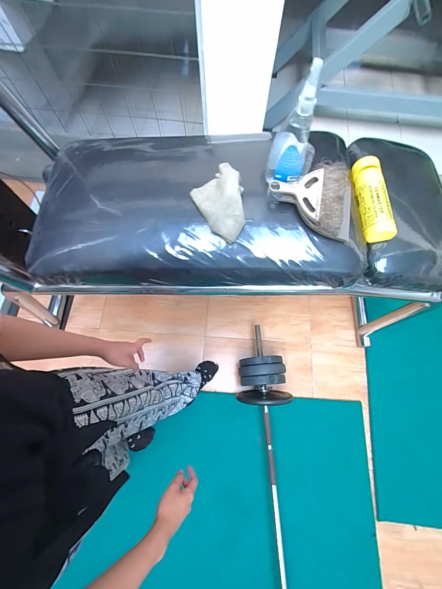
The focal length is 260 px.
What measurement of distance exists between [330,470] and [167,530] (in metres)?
0.866

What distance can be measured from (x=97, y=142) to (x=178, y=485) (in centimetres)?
91.0

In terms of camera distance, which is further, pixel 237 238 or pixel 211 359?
pixel 211 359

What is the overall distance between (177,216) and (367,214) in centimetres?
49.5

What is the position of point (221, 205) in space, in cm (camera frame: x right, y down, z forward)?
(0.1, -20.1, 58.3)

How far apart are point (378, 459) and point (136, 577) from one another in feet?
3.551

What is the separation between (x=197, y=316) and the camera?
1239 mm

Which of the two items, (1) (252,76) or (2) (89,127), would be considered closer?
(1) (252,76)

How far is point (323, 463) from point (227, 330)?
652 millimetres

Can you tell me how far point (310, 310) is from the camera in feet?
4.148

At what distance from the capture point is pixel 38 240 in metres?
0.697

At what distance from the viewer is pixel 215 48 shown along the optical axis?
3.220 ft

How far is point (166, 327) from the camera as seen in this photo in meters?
1.220

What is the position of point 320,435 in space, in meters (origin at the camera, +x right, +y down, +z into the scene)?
(0.411, 0.583, 1.068)

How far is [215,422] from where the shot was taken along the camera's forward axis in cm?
110.2

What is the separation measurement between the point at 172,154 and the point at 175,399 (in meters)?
0.786

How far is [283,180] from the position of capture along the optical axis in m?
0.600

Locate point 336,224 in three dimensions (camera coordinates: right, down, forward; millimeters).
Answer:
(253, -153, 566)

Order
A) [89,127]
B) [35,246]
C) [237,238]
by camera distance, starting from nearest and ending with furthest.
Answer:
[237,238] < [35,246] < [89,127]

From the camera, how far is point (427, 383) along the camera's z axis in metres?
1.122

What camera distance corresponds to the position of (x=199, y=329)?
1.222m

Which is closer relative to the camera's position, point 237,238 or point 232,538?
point 237,238

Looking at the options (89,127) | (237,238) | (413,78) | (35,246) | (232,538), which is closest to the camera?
(237,238)
